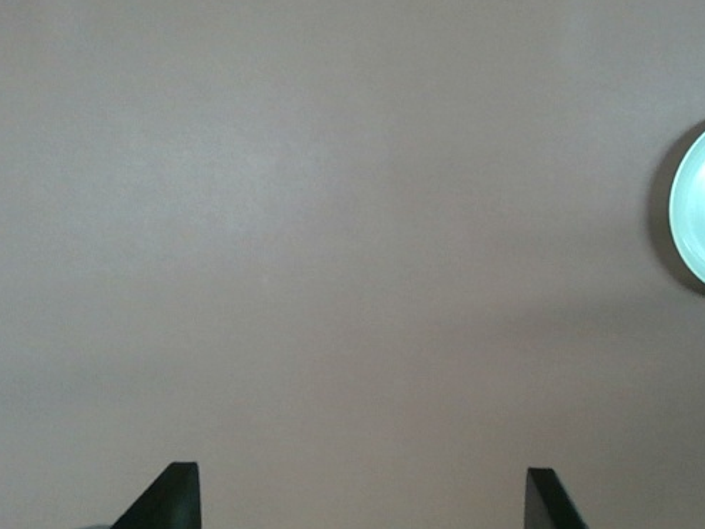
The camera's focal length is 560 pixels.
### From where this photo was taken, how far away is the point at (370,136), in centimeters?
Roughly 58.3 cm from the viewpoint.

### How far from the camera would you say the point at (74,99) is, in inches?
Its depth is about 24.1 in.

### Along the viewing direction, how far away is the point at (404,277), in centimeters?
About 59.7 cm from the camera.

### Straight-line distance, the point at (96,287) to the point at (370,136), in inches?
Best guess: 13.6 in.

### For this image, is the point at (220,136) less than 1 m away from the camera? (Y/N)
Y

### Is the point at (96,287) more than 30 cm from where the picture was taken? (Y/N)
Y

